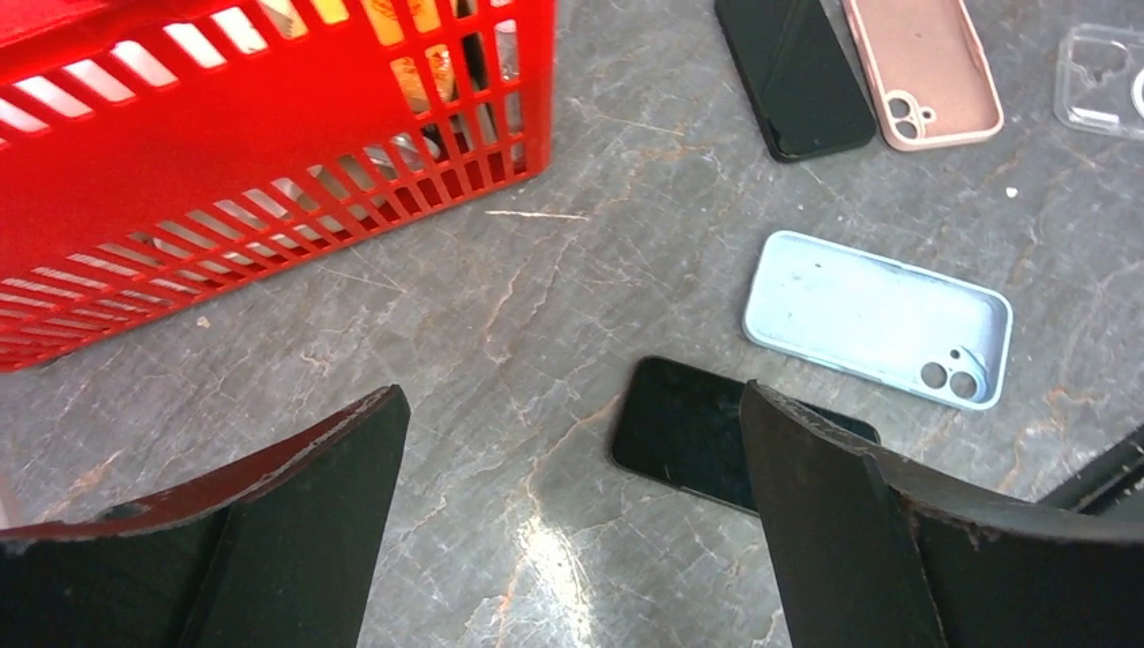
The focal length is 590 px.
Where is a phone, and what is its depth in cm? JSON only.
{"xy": [677, 435], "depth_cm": 34.3}
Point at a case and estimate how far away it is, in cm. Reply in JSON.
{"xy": [915, 37], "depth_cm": 40.6}
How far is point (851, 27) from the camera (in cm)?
40.9
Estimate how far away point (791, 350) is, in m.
0.348
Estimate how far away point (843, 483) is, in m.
0.093
